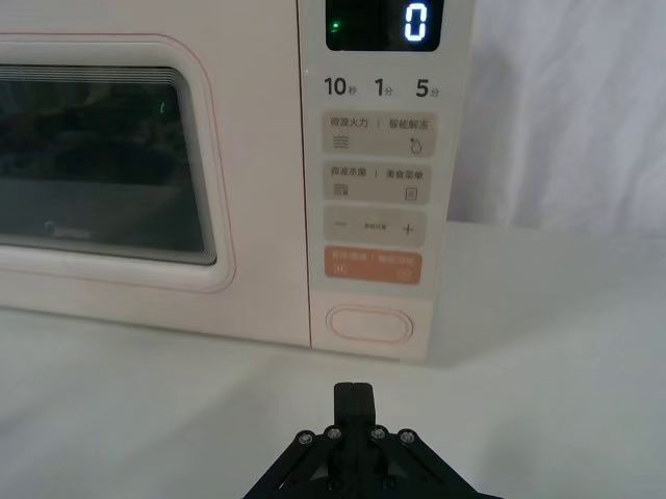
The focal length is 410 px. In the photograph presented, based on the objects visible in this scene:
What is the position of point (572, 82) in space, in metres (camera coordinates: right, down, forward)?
(0.285, -0.201, 0.481)

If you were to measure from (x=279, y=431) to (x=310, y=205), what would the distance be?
0.460 feet

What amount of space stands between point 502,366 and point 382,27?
241 millimetres

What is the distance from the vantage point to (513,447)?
24.3 cm

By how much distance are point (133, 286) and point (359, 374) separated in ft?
0.58

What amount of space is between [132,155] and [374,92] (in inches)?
6.04

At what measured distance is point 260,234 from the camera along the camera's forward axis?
0.26 meters

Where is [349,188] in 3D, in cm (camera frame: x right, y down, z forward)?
(0.9, -3.5, 22.8)

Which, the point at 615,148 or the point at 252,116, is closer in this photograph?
the point at 252,116

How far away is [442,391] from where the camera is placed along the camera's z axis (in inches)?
10.99

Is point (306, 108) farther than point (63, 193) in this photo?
No

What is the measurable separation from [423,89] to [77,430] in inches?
11.08

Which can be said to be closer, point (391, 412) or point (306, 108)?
point (306, 108)

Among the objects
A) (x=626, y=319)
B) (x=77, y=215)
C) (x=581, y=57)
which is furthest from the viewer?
(x=581, y=57)

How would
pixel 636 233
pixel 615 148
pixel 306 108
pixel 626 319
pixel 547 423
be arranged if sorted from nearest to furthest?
pixel 306 108
pixel 547 423
pixel 626 319
pixel 615 148
pixel 636 233

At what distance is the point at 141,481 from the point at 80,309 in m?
0.16

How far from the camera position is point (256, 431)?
25.2 cm

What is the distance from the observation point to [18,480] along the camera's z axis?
8.88 inches

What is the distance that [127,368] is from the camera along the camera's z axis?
0.29m

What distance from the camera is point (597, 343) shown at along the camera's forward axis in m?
0.32

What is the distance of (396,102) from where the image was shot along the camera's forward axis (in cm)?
20.1

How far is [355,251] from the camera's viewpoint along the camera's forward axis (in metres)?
0.25

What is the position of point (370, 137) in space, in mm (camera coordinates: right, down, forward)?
(20, -59, 212)
